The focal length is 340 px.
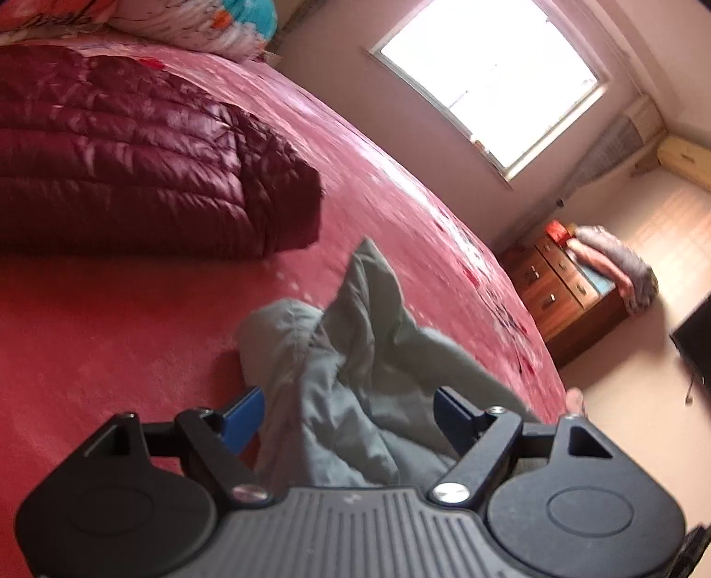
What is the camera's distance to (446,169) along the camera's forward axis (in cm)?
227.1

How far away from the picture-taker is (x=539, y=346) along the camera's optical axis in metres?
0.905

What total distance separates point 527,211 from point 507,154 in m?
0.451

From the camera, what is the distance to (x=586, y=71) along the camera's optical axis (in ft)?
5.611

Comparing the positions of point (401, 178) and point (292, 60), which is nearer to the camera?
point (401, 178)

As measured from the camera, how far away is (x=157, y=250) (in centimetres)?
22.3

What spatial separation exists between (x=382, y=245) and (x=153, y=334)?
41.2 centimetres

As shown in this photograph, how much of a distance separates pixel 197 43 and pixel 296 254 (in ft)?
2.343

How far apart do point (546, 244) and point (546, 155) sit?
0.655 m

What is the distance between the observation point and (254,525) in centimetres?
5.0

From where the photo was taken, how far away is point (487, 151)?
2.170 metres

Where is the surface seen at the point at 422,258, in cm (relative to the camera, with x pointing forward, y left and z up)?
(63.6, -12.4, 5.6)

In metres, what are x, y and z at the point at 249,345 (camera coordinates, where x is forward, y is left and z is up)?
(0.211, 0.067, -0.035)

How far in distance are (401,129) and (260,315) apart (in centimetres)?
226.7

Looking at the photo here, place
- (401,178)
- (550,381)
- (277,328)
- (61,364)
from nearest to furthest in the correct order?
(61,364) → (277,328) → (550,381) → (401,178)

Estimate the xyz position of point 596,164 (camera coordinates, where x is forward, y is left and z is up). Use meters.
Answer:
(1.953, -1.742, 0.942)

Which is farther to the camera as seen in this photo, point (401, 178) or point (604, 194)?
point (604, 194)

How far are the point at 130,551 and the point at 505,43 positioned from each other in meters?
2.642

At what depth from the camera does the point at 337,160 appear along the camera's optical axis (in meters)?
0.697

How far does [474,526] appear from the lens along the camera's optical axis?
4.9cm

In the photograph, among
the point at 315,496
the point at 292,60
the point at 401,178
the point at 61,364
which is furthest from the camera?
the point at 292,60

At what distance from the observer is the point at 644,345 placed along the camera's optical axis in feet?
4.451

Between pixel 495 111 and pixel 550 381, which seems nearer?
pixel 550 381
